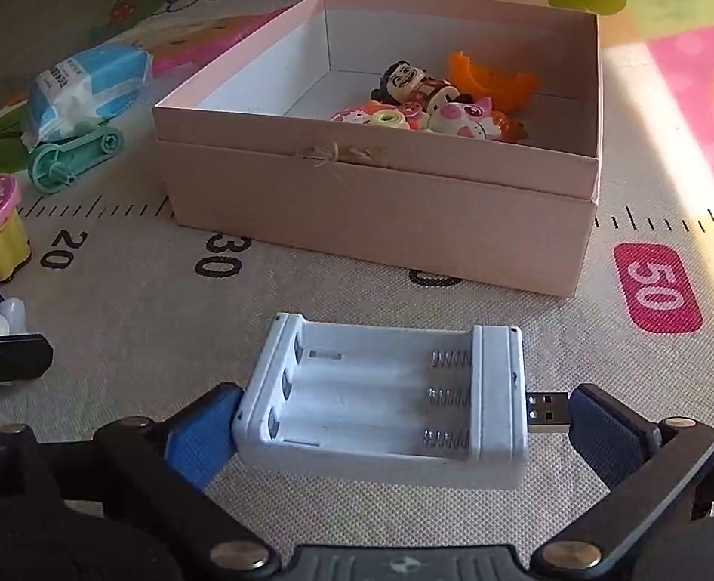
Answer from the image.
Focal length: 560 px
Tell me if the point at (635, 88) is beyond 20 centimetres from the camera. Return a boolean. true
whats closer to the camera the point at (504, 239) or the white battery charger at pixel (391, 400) the white battery charger at pixel (391, 400)
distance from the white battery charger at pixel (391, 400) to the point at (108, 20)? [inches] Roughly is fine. 35 inches
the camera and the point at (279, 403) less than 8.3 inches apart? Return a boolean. true
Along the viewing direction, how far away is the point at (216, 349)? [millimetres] 227 millimetres
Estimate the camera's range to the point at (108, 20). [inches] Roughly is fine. 31 inches
